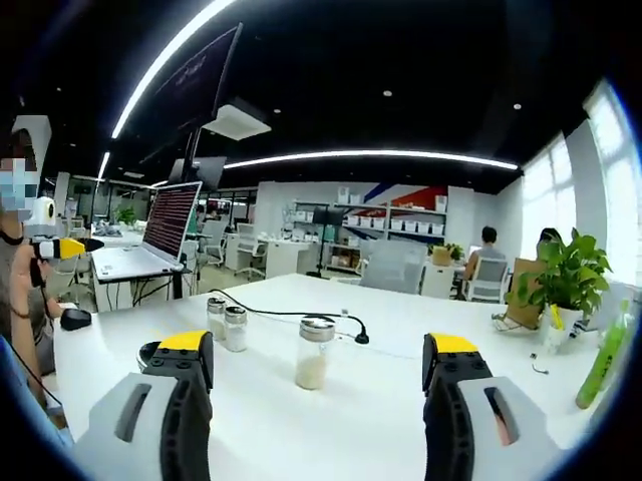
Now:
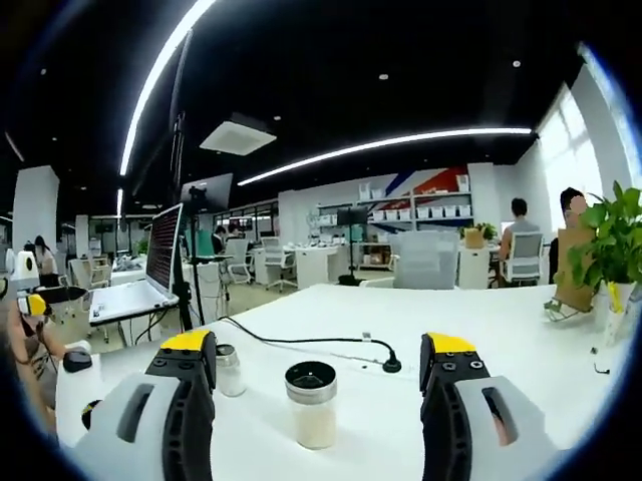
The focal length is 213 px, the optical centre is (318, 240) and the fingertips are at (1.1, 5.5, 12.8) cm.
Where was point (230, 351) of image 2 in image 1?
[241, 310]
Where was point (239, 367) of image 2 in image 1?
[245, 327]
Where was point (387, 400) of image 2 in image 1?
[360, 364]
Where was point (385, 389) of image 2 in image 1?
[358, 356]
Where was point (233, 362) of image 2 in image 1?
[242, 321]
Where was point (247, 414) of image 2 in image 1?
[247, 369]
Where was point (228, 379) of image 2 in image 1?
[233, 337]
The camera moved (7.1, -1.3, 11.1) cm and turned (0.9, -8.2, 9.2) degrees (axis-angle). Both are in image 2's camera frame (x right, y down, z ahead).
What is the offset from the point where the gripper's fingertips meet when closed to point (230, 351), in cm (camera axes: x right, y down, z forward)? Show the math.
In image 1: (241, 310)
Lens distortion: too large to triangulate
Depth ≈ 28.0 cm
Right of the camera ≈ -13.9 cm
Down from the camera ≈ 17.5 cm
From the fingertips = (right, down, depth) − fingertips = (-13.9, 17.5, 28.0) − (1.1, 5.5, 12.8) = (-15.0, 12.0, 15.2) cm
Between the fingers? no
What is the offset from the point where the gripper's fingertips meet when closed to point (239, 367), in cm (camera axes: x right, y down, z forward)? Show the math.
In image 1: (245, 327)
Lens distortion: too large to triangulate
Depth ≈ 28.3 cm
Right of the camera ≈ -12.9 cm
Down from the camera ≈ 20.7 cm
From the fingertips = (right, down, depth) − fingertips = (-12.9, 20.7, 28.3) − (1.1, 5.5, 12.8) = (-14.0, 15.2, 15.5) cm
Between the fingers? no
